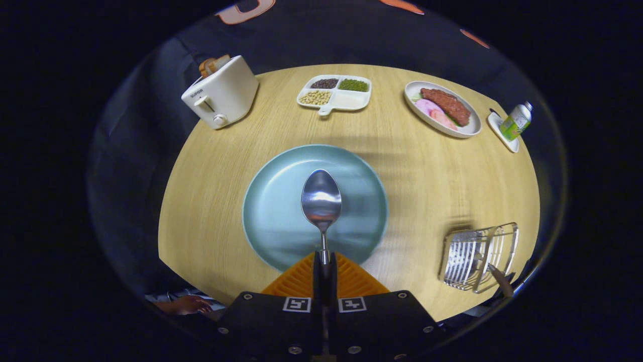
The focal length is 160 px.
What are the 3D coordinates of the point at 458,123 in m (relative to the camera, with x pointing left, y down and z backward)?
(-0.302, -0.168, -0.254)

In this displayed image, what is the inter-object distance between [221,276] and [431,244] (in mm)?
374

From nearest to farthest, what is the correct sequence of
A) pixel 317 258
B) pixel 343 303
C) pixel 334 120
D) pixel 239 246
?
pixel 343 303
pixel 317 258
pixel 239 246
pixel 334 120

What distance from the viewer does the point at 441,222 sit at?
0.685 ft

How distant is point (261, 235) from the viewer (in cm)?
22.9

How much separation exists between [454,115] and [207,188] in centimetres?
58.4

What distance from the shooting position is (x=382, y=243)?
8.50 inches

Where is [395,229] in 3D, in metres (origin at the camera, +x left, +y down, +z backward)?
(-0.103, 0.071, -0.221)

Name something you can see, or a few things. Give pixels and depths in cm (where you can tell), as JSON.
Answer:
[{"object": "small green-labelled bottle", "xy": [516, 120]}, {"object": "round blue-green plate", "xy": [271, 201], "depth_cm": 25.2}, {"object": "wire cutlery holder", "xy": [479, 256]}, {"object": "white toaster", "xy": [221, 93], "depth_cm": 24.0}, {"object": "spoon", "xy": [321, 201], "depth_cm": 16.1}, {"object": "tabletop", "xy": [427, 171], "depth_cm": 24.4}]

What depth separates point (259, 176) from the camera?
0.808 ft

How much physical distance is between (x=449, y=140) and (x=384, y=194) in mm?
221

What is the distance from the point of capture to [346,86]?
33.5 cm

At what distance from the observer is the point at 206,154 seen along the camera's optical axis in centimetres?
33.3

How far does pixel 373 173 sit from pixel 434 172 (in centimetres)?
12.2

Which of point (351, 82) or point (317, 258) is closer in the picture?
point (317, 258)

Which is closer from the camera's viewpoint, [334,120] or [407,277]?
[407,277]

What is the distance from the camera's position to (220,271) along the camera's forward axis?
8.88 inches

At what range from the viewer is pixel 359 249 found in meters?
0.206
